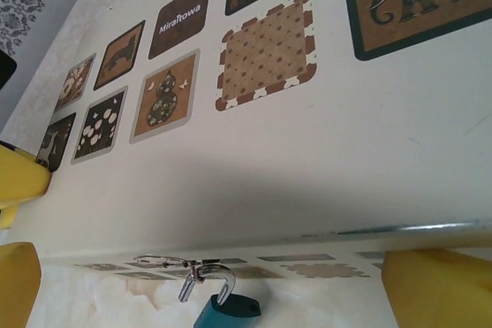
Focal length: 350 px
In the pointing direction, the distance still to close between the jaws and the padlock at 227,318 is 0.032 m.
